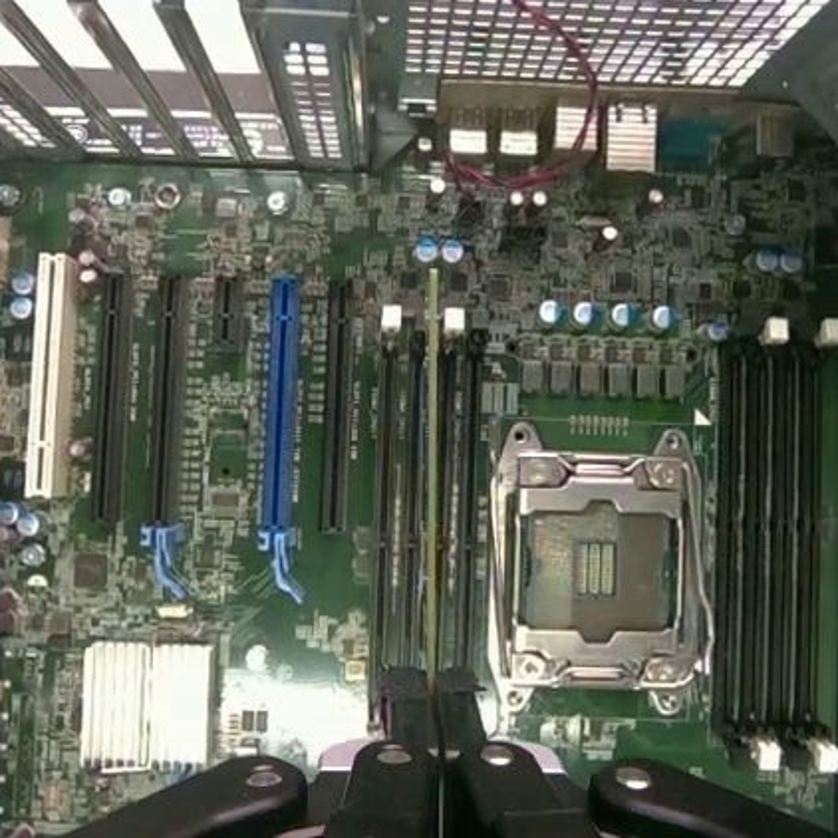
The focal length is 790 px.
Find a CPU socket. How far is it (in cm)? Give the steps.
Position in the image: (598, 592)
Edge pixels: (599, 453), (599, 686)
Size in pixels = 686 - 453 = 233 px
Physical size ≈ 8.3 cm
Distance from the camera = focal length × physical size / size in pixels = 790 × 8.3 / 233 = 28.1 cm
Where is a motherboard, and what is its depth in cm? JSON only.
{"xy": [316, 431], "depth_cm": 28.7}
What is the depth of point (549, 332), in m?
0.29
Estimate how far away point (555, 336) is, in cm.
28.9
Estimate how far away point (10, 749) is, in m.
0.28
